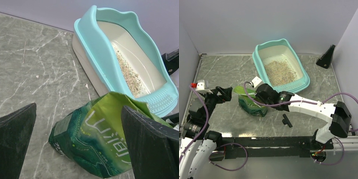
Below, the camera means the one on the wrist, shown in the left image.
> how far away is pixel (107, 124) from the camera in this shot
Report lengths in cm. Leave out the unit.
21
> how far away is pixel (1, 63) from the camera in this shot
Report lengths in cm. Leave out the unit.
44
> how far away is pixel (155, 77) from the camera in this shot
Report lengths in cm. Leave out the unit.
65
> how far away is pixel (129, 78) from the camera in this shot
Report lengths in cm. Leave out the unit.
65
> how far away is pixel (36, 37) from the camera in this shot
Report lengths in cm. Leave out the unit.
56
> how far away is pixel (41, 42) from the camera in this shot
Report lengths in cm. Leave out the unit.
55
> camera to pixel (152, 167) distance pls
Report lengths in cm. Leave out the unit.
8
